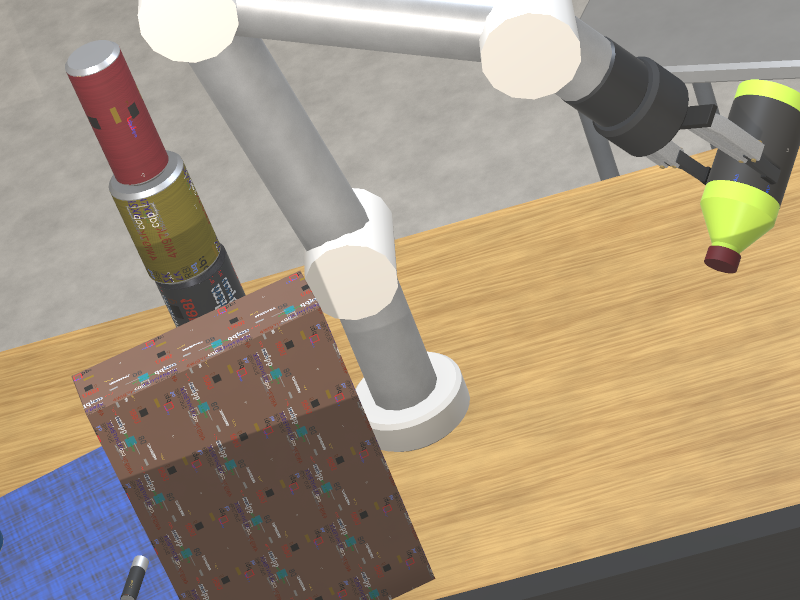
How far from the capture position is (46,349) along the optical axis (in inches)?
109.24

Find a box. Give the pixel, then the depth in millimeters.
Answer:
[254, 457], 2194 millimeters

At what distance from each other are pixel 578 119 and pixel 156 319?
5.733 ft

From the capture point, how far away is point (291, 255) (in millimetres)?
4338

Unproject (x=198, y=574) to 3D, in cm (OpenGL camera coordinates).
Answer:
(-16.8, -22.9, -223.8)

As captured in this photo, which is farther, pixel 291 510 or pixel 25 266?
pixel 25 266

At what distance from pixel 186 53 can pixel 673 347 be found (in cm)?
55.7

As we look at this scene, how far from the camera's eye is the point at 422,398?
245.9 cm

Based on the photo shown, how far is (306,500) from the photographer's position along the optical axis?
2.23 metres

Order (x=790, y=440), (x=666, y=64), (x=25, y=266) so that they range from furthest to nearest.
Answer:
(x=25, y=266) > (x=666, y=64) > (x=790, y=440)

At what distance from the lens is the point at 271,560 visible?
2.25 metres

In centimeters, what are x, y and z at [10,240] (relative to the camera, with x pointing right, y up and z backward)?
(-67.5, 10.3, -463.7)

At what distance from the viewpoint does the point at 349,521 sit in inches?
88.92

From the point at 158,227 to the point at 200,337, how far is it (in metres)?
0.35

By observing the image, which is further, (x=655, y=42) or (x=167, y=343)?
(x=655, y=42)

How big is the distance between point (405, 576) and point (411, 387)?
0.21 meters

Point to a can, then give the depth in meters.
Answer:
(168, 224), 2.485 meters

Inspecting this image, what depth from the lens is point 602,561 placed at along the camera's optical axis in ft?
5.36

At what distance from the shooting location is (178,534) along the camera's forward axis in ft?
7.25
